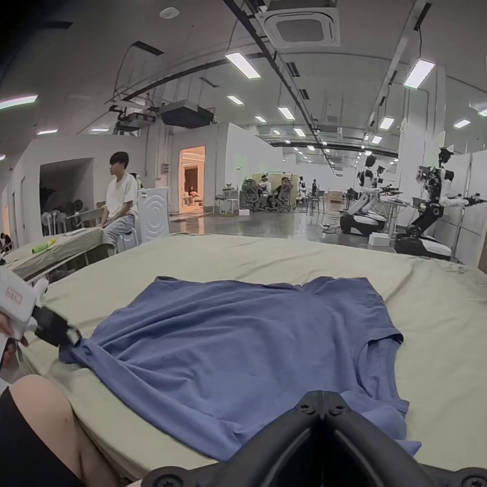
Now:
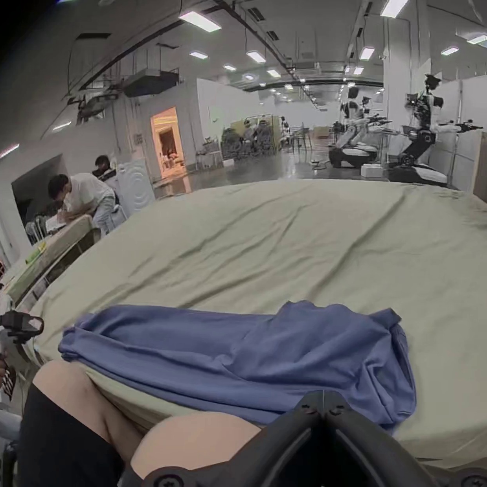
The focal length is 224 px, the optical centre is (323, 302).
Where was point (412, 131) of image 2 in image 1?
[422, 203]
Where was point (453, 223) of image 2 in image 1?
[460, 299]
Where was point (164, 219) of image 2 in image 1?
[174, 256]
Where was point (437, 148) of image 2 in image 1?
[443, 221]
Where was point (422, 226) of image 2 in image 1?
[430, 301]
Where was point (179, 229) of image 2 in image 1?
[187, 270]
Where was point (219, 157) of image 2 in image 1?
[236, 205]
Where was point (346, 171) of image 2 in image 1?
[355, 237]
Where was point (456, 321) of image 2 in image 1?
[464, 403]
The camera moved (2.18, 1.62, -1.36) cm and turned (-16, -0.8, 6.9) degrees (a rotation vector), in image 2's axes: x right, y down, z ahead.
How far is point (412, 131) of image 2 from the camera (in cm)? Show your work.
Match in image 1: (422, 203)
Lens distortion: too large to triangulate
Depth by eye ~ 194.0 cm
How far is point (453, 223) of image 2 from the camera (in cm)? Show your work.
Match in image 1: (460, 299)
Lens distortion: too large to triangulate
Depth by eye ~ 63.1 cm
